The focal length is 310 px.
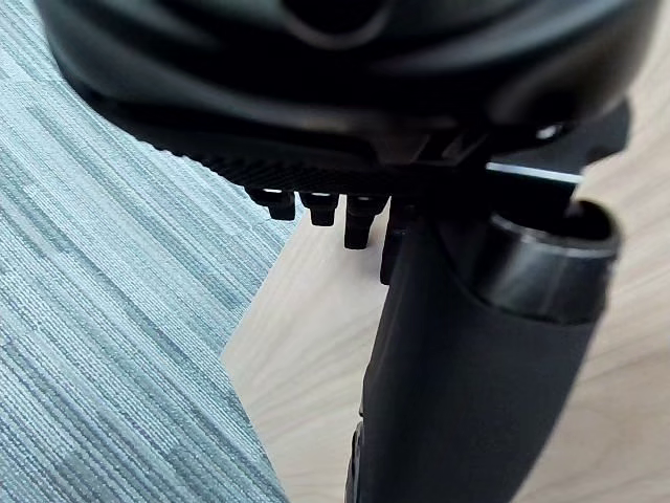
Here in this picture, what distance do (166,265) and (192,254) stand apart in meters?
0.05

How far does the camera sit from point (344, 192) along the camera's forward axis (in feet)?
0.25

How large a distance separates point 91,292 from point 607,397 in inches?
22.99

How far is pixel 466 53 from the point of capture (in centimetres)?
3.9

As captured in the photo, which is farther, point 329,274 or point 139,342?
point 139,342

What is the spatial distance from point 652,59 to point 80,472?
0.55 meters

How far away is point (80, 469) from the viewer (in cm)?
34.7

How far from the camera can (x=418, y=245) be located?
0.05m

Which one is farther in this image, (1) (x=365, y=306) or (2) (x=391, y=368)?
(1) (x=365, y=306)

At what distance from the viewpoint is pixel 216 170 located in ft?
0.23

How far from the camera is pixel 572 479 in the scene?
0.13 meters

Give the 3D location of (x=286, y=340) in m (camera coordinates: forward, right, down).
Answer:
(0.244, -0.048, 0.058)

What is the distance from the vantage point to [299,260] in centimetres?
21.0

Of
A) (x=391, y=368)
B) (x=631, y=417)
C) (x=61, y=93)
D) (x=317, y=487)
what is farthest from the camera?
(x=61, y=93)

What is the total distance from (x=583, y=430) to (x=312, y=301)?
152 mm

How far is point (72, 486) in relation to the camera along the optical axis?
0.34 m

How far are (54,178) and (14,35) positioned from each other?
1.504ft

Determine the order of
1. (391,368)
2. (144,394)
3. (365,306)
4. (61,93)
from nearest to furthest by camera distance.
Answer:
(391,368), (365,306), (144,394), (61,93)

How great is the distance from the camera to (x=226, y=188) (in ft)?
2.37

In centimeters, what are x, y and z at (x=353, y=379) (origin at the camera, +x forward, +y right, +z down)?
(20.4, 0.4, 7.5)

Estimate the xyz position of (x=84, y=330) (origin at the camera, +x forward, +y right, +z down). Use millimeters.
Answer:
(428, -361, 89)

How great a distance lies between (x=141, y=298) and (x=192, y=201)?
0.24 metres

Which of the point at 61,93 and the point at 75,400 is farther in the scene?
the point at 61,93
